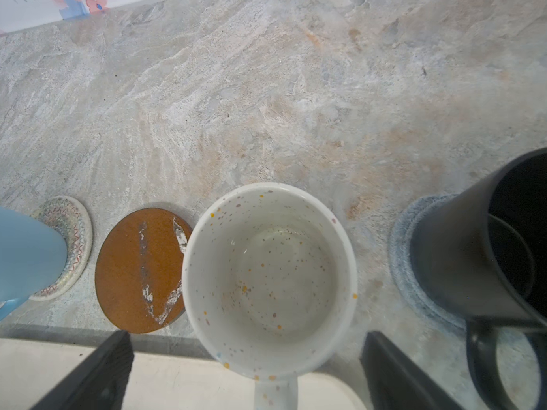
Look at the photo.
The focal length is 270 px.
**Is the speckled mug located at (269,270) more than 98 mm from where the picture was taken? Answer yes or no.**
yes

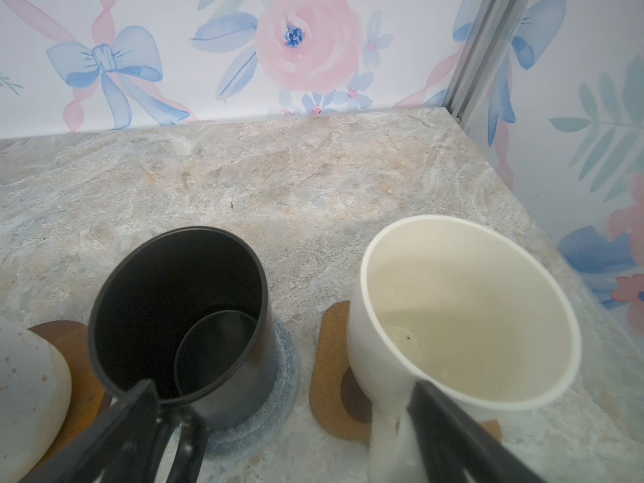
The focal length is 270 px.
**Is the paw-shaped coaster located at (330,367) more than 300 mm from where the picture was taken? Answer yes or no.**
no

